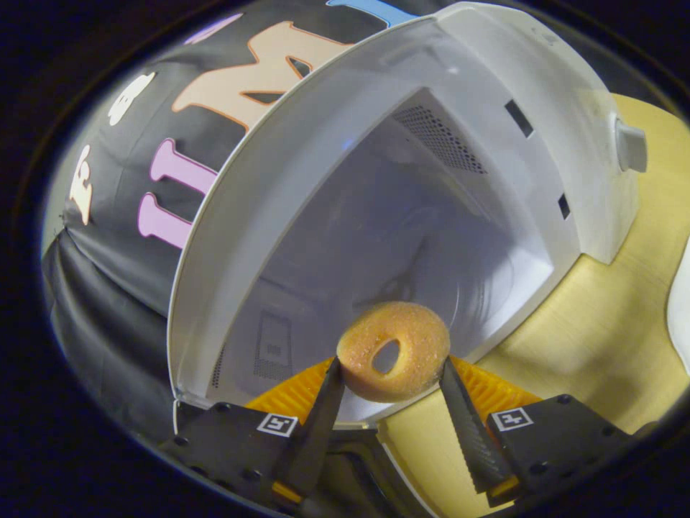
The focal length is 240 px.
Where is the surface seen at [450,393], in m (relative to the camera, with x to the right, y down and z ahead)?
(0.052, 0.081, 0.092)

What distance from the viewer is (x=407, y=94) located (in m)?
0.056

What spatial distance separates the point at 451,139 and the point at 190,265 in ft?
0.471

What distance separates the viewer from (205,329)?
9.8cm

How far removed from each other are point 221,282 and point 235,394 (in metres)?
0.196

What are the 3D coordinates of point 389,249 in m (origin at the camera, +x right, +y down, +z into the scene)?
(0.061, -0.015, 0.307)

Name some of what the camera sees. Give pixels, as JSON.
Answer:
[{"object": "sugared doughnut", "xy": [392, 350]}, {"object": "white microwave", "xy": [573, 122]}]

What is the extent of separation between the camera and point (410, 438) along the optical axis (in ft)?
0.654

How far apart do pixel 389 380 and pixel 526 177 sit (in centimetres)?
15.5

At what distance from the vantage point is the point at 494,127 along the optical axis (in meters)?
0.074

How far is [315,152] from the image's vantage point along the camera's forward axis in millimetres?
66

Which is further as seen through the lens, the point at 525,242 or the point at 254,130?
the point at 525,242

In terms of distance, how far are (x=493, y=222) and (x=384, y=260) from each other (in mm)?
159

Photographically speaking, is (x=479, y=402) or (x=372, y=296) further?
(x=372, y=296)

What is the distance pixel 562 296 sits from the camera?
0.142 metres

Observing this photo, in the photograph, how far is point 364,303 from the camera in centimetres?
31.2

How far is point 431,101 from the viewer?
0.245ft

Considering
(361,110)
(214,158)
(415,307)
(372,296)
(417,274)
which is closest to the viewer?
(361,110)
